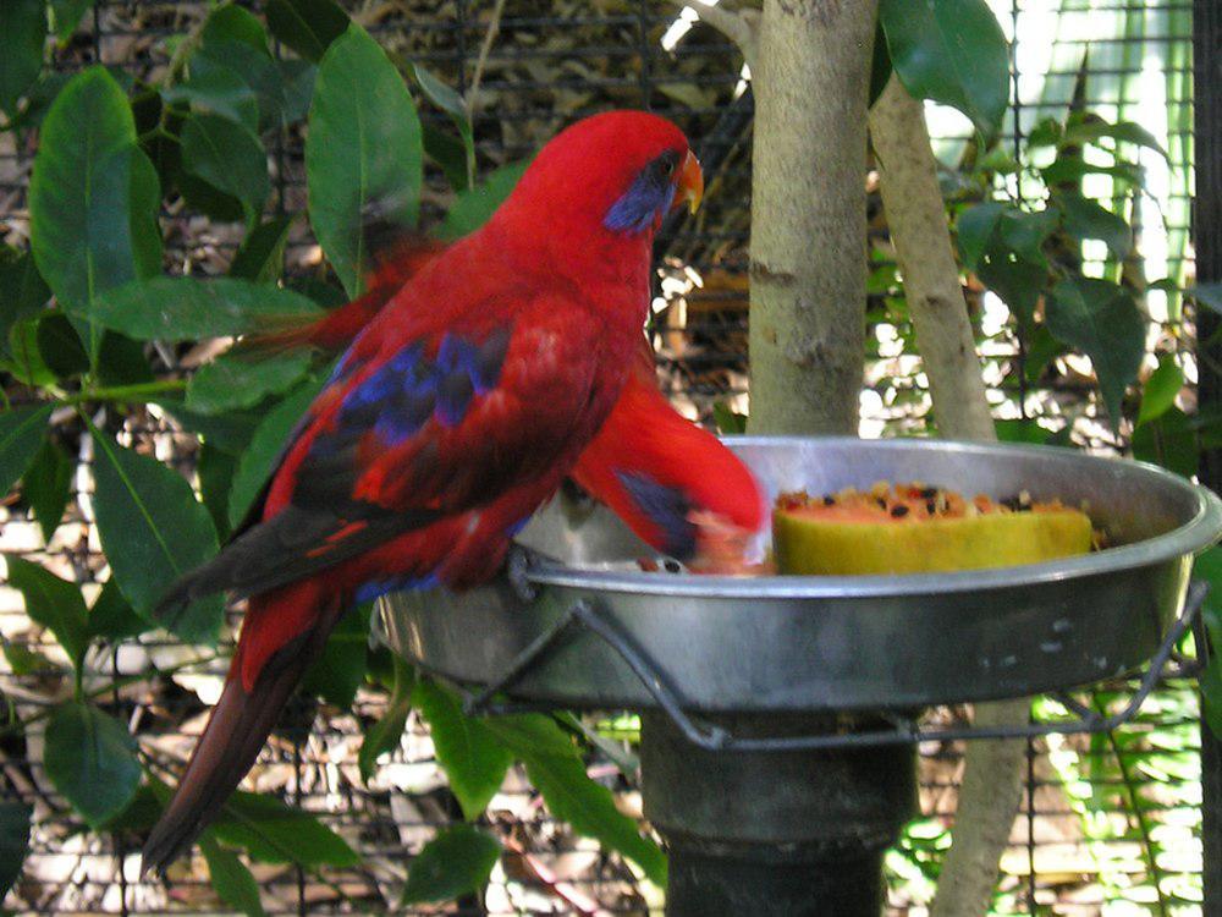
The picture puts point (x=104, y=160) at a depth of 36 inches.
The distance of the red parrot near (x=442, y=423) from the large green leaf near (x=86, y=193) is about 8 inches.
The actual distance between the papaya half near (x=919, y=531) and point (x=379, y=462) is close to 7 inches.
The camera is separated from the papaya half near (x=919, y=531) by 31 inches.
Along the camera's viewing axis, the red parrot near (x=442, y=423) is 32 inches out.
